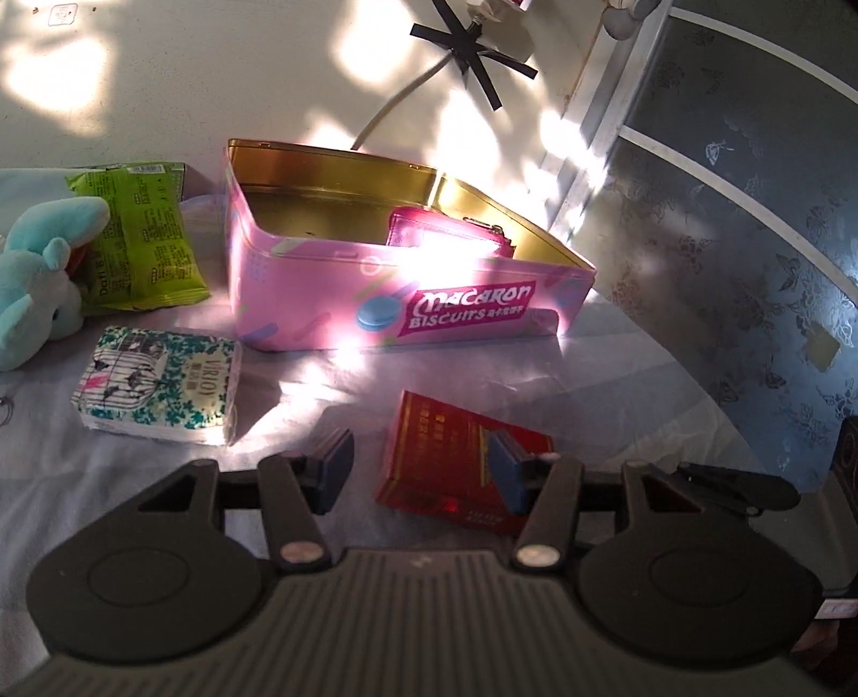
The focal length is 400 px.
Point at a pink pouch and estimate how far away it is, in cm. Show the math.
Pixel: (445, 234)
Edge pixels: (388, 224), (506, 237)
Apparent span = sqrt((506 - 388)**2 + (237 - 224)**2) = 119 px
Real span ~ 9.2 cm
Distance = focal length * real span / apparent span = 400 * 9.2 / 119 = 30.9 cm
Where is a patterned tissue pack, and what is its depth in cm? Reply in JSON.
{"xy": [161, 384], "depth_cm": 14.7}
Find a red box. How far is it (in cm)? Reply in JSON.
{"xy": [440, 456], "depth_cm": 16.6}
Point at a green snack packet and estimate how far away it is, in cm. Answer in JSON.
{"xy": [142, 242], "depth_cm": 20.0}
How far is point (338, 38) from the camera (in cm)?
35.3
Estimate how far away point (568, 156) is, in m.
0.61
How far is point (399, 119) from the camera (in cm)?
47.0
